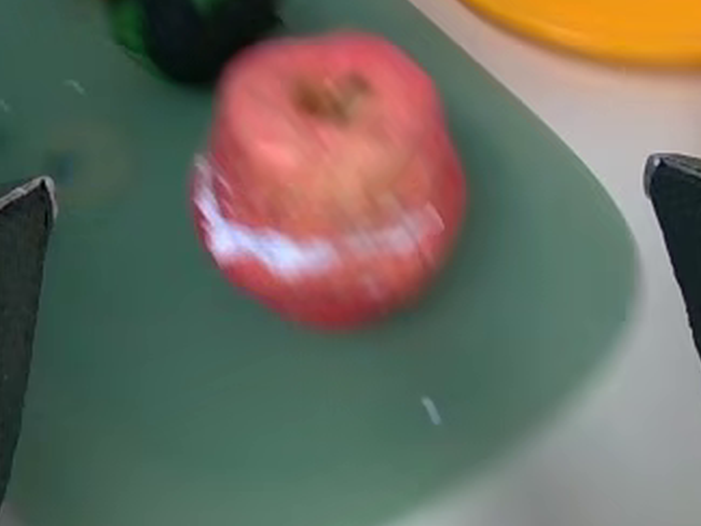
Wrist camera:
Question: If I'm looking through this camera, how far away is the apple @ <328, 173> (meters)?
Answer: It's about 0.21 meters away.

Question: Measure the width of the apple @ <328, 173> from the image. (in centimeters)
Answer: Roughly 7 centimeters.

